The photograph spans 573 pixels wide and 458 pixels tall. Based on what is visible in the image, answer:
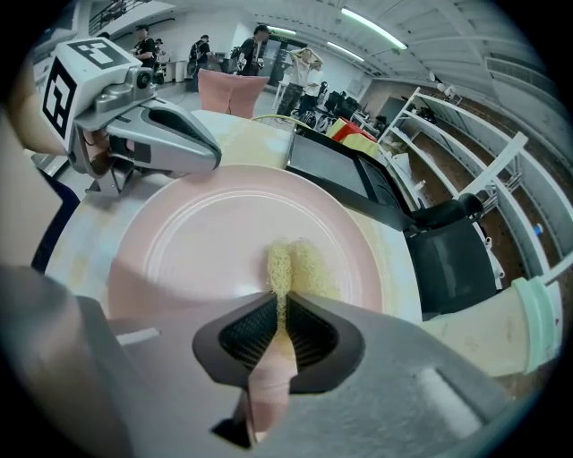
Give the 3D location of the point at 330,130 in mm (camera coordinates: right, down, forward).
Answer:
(606, -1198, 1446)

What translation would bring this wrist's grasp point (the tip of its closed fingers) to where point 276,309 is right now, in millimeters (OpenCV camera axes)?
(2, 15, -8)

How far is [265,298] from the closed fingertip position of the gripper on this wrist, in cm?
1.3

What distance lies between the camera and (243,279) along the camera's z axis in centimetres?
12.0

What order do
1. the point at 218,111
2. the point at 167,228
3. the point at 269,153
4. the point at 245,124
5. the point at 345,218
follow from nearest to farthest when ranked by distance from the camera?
the point at 167,228
the point at 345,218
the point at 269,153
the point at 245,124
the point at 218,111

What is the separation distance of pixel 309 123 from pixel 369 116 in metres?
2.284

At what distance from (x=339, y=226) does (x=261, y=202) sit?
104 millimetres

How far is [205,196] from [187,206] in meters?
0.023

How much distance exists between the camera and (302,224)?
16.7 cm

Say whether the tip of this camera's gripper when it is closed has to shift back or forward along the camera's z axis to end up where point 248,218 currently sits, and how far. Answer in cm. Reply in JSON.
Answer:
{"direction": "forward", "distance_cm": 4.4}

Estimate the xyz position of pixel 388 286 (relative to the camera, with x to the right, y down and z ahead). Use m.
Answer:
(0.164, 0.096, 0.170)

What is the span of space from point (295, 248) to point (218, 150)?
124 mm

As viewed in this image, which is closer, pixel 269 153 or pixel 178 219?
pixel 178 219

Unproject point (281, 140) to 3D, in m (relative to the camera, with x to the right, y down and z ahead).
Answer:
(-0.002, -0.198, 0.288)

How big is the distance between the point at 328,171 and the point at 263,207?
18.5 cm

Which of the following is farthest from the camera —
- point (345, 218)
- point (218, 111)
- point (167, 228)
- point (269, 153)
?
point (218, 111)

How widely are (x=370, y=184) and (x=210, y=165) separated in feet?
1.016

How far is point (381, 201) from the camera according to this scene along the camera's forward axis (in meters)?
0.243

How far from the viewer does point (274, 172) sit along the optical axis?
165mm

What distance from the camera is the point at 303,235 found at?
0.160 metres

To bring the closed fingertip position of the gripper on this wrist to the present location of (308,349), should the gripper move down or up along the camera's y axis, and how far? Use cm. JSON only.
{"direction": "down", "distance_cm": 3.0}

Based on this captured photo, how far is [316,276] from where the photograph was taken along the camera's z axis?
0.363ft

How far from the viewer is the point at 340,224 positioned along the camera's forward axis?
0.166 meters

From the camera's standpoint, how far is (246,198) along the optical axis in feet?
0.528

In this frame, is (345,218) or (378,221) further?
(378,221)

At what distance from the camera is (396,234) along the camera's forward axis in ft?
0.819

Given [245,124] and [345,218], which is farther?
[245,124]
